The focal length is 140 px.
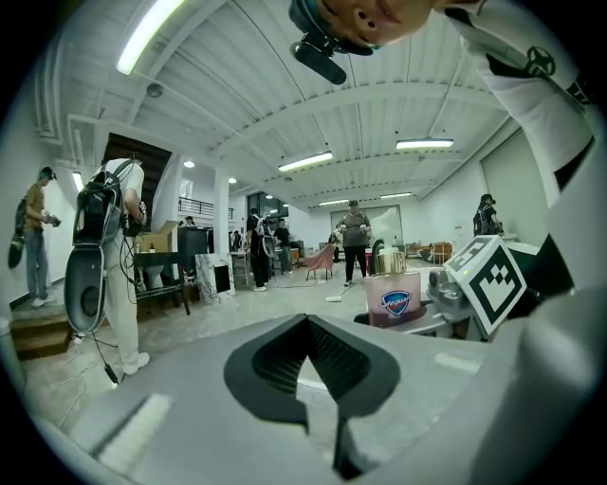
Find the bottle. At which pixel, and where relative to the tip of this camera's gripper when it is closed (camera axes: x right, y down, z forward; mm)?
[395, 297], offset (93, 7, 31)

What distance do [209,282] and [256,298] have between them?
757 millimetres

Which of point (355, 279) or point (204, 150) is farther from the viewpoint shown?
point (355, 279)

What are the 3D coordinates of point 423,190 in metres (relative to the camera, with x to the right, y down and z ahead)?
(4.210, -1.915, 4.076)

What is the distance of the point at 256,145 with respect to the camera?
234.9cm

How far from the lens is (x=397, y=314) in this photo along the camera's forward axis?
0.14 metres

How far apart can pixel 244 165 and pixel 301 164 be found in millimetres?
1393

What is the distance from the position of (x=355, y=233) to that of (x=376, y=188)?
280.2 centimetres

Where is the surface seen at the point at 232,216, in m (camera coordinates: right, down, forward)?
(-3.001, -1.174, 5.555)

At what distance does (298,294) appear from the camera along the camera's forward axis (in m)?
2.32

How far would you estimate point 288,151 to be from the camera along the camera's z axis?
2.64m

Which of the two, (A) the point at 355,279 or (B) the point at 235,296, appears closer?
(B) the point at 235,296

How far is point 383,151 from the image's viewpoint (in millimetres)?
2576

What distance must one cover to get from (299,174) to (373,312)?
392.0 centimetres

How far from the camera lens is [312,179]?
3.91 metres

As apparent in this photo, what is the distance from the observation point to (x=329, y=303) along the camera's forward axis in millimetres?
1866

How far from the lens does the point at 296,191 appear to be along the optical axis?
15.219 ft

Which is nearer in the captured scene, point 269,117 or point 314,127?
point 269,117
